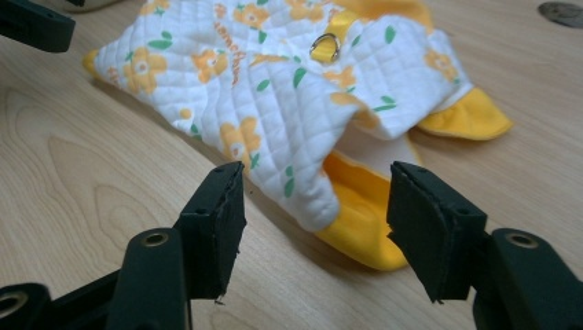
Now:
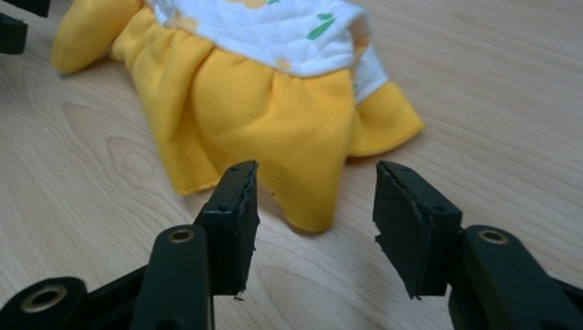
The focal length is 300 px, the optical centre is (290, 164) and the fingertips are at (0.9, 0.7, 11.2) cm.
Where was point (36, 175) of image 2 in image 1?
[7, 223]
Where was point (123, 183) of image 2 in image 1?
[107, 243]
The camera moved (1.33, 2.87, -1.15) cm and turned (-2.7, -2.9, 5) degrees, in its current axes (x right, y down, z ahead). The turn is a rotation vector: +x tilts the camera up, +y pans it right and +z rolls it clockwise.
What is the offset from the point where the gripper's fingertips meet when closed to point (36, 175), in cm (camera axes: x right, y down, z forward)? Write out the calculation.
Same point in image 1: (7, 223)
Lens distortion: small
Corrected for the turn = (7, 223) rotated by (2.7, 2.9, -5) degrees = (42, 229)
Shift in y = 229 - 175 = 54 px
Pixels from centre = 229 - 164 = 65 px
Depth = (focal length · move down - pixels from centre · move ahead) / shift = (300 · 2.87 - 65 · (-1.15)) / 54 = (861 - (-74.75)) / 54 = 935.75 / 54 = 17.3 cm
Right of the camera ≈ -14.9 cm
Down from the camera ≈ 0.6 cm
Offset = (right, down, depth) - fingertips = (-14.9, 0.6, 17.3) - (0.9, 0.7, 11.2) = (-15.8, -0.1, 6.1) cm
Would the fingertips close on that exact spot? no
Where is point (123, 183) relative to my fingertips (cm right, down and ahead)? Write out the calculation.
Same point in image 1: (107, 243)
Lens distortion: small
Corrected for the turn = (107, 243) rotated by (2.7, 2.9, -5) degrees = (136, 240)
Shift in y = 240 - 183 = 57 px
Pixels from centre = 240 - 164 = 76 px
Depth = (focal length · move down - pixels from centre · move ahead) / shift = (300 · 2.87 - 76 · (-1.15)) / 57 = (861 - (-87.4)) / 57 = 948.4 / 57 = 16.6 cm
Right of the camera ≈ -9.4 cm
Down from the camera ≈ 1.1 cm
Offset = (right, down, depth) - fingertips = (-9.4, 1.1, 16.6) - (0.9, 0.7, 11.2) = (-10.3, 0.4, 5.4) cm
Would the fingertips close on that exact spot? no
